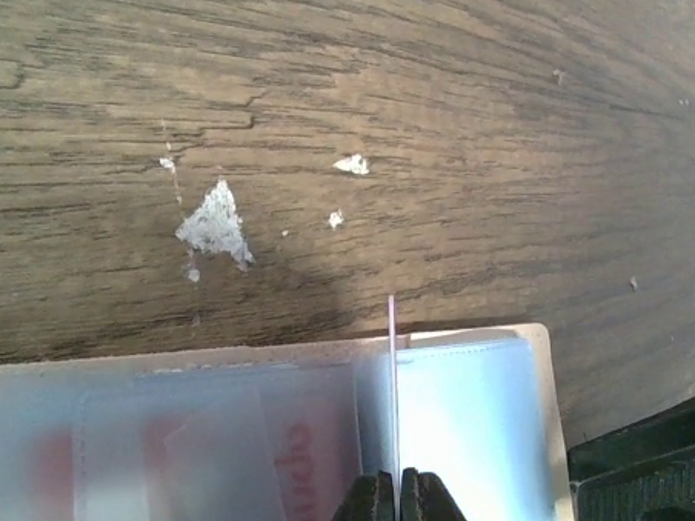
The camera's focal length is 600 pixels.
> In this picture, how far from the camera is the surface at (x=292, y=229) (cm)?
13.7cm
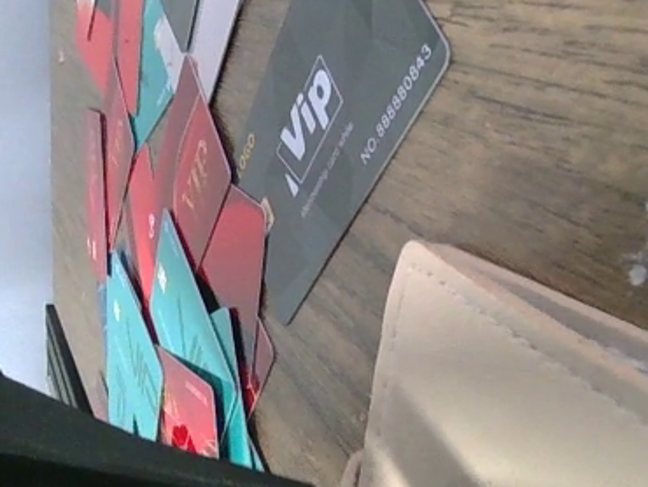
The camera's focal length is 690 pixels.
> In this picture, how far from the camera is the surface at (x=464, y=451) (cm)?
8.7cm
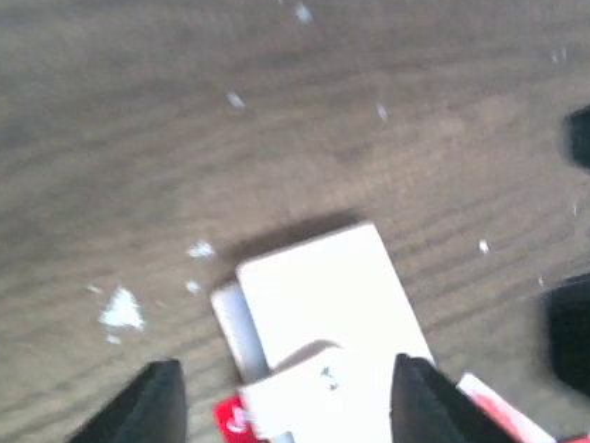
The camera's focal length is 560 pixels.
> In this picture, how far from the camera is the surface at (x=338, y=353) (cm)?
22.8cm
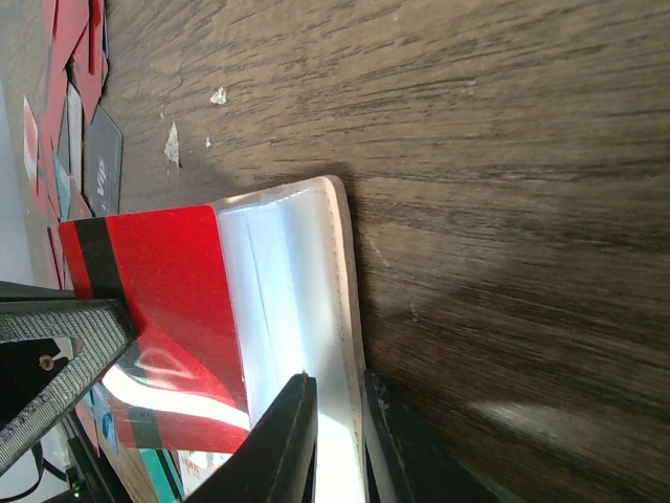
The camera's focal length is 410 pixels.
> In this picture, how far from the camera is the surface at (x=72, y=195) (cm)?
29.9cm
